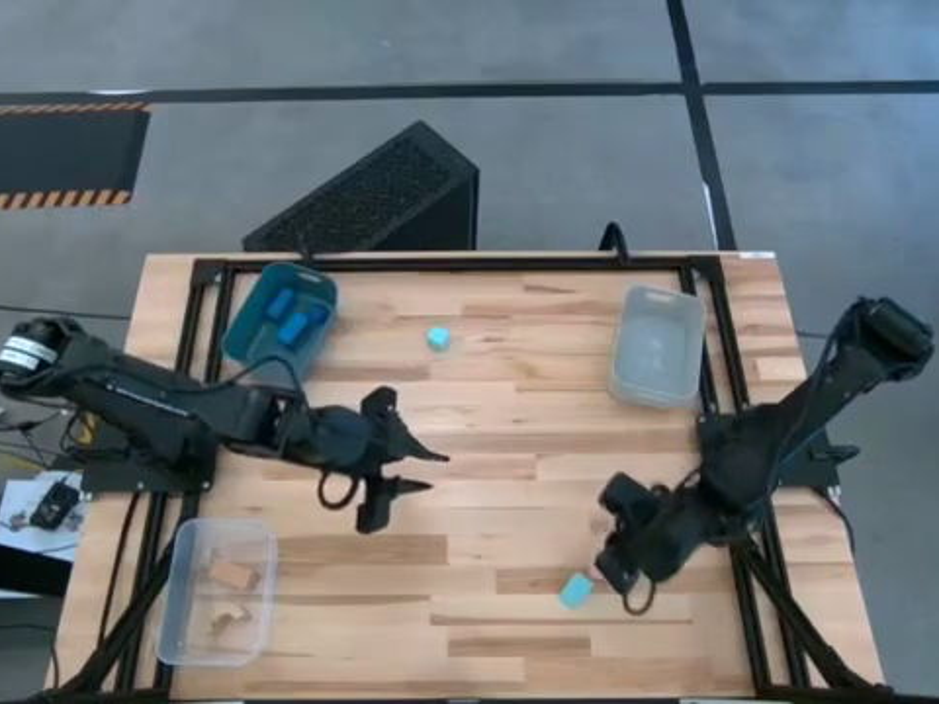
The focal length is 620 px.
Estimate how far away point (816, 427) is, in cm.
67.0
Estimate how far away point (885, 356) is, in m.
0.70
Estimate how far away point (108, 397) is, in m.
0.79
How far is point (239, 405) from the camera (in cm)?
69.3
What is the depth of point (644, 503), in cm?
80.9
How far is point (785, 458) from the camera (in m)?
0.68
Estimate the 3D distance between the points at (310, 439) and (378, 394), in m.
0.17
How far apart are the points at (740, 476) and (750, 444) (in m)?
0.04
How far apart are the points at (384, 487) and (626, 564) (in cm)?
31.9
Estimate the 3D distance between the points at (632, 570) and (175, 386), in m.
0.59
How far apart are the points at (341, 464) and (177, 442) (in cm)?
31.2
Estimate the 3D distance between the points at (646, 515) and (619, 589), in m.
0.10
